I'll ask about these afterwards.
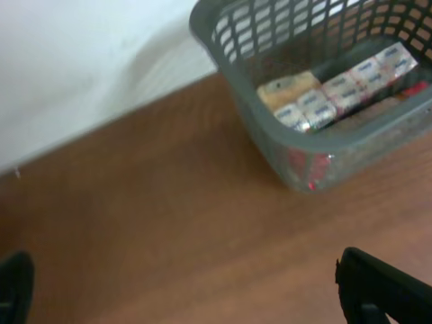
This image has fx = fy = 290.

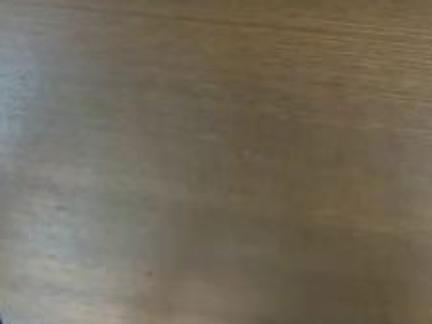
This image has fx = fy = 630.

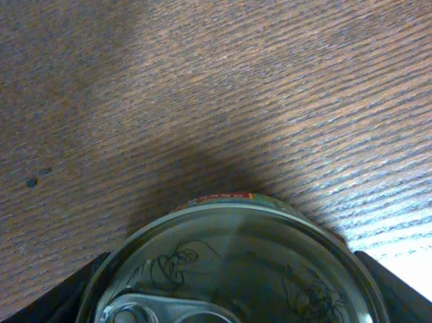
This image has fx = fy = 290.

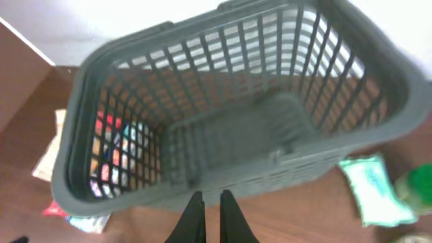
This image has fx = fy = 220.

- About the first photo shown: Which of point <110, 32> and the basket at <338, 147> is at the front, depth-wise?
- The basket at <338, 147> is nearer the lens.
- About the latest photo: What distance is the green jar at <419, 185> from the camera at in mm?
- Estimated at 344mm.
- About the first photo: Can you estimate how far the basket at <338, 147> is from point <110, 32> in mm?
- 462mm
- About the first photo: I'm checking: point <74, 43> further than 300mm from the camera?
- Yes.
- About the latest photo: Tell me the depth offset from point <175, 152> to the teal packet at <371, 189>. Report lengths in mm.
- Just about -139mm.
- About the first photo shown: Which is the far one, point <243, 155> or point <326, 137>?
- Point <243, 155>, it's more distant.
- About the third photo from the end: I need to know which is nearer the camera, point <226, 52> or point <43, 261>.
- I'd say point <226, 52>.
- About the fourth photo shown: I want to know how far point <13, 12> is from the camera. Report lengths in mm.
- Roughly 696mm from the viewpoint.
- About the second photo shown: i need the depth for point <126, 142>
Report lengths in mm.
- Close to 365mm.
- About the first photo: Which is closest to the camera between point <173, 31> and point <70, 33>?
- Looks like point <70, 33>.
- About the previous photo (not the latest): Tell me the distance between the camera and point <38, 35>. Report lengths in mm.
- 111mm from the camera.
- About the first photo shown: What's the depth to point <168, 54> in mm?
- Roughly 624mm from the viewpoint.
